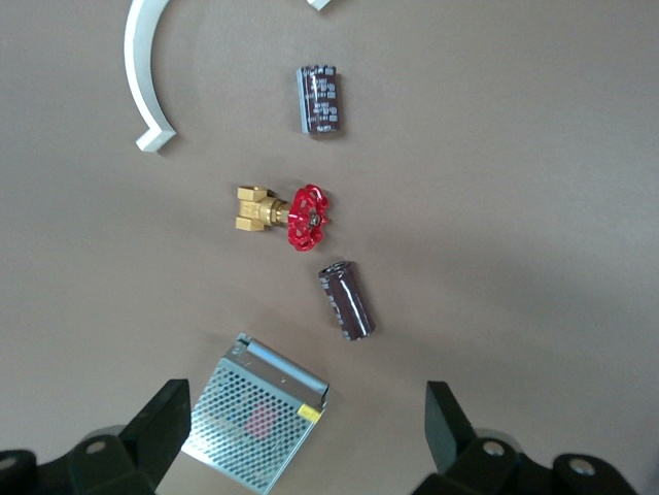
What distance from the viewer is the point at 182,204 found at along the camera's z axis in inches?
13.85

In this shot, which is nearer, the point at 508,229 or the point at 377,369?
the point at 508,229

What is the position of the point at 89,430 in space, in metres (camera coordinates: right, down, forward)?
(-0.262, 0.192, 0.426)

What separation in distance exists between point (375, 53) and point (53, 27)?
26.8 centimetres

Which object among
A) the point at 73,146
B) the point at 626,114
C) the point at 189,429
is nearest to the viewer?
the point at 189,429

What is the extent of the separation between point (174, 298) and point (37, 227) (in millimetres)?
147

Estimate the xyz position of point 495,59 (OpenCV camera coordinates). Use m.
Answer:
(0.121, -0.143, 0.294)

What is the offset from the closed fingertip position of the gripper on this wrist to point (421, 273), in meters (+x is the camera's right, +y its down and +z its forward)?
(0.086, -0.044, 0.175)

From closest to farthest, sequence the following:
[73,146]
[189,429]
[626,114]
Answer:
1. [189,429]
2. [626,114]
3. [73,146]

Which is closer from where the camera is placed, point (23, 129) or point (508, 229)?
point (508, 229)

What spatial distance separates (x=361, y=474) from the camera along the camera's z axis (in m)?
0.395

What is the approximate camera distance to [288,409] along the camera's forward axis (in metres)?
0.348

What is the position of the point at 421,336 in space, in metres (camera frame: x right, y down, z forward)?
(0.079, 0.075, 0.353)

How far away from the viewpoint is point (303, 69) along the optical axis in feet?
0.948

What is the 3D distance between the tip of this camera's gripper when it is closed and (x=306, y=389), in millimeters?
206

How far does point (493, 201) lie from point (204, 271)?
0.844 feet

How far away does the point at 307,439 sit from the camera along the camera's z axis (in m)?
0.393

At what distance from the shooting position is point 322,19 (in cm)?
30.2

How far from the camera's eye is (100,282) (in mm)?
381

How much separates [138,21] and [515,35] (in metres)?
0.281

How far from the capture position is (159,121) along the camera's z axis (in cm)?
31.7

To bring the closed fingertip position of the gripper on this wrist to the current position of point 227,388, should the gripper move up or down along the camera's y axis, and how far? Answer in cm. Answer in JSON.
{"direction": "down", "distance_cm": 5.8}

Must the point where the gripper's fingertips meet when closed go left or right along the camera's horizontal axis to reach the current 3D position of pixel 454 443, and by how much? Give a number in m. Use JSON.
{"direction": "right", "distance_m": 0.045}

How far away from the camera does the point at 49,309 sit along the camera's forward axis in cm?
39.5

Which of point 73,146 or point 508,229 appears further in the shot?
point 73,146

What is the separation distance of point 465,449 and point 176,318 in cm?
32.9

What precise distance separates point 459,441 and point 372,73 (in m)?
0.273
